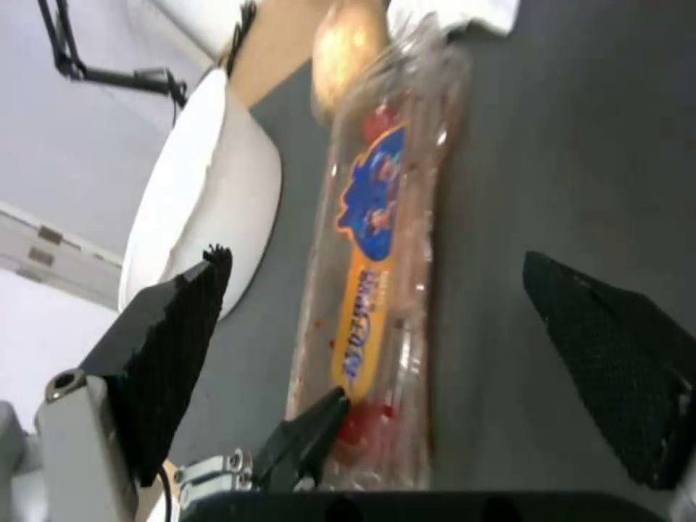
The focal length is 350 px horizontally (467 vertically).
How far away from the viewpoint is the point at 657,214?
16.9 centimetres

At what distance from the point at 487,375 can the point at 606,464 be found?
0.061m

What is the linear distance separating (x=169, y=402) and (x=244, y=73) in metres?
0.738

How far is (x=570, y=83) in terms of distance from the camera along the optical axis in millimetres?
220

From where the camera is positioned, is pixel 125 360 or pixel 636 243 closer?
pixel 125 360

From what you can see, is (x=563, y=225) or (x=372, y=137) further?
(x=372, y=137)

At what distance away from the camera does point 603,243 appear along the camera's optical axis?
0.181m

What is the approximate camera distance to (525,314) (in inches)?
7.80

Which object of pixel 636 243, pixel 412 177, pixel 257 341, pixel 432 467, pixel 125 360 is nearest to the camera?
pixel 125 360

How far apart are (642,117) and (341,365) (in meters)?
0.208

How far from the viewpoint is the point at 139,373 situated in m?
0.076

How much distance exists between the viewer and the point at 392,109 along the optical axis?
293 mm

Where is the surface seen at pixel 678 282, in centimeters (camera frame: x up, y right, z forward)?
(-0.8, 14.6, 15.6)

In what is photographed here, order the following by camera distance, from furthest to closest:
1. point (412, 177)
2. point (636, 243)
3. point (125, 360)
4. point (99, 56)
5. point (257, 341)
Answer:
point (99, 56)
point (257, 341)
point (412, 177)
point (636, 243)
point (125, 360)

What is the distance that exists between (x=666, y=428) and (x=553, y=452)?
4.38 inches

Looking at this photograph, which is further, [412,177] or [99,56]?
[99,56]

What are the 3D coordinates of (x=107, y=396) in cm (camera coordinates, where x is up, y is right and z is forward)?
(-2.1, -4.9, 7.2)

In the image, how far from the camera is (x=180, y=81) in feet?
2.938

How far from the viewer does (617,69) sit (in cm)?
20.2

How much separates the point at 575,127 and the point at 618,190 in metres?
0.042

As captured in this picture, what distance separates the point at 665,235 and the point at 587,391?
11.4 centimetres

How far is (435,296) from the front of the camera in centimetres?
24.3

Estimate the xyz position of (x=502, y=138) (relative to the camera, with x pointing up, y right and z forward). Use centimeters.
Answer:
(6.3, 10.7, 24.3)
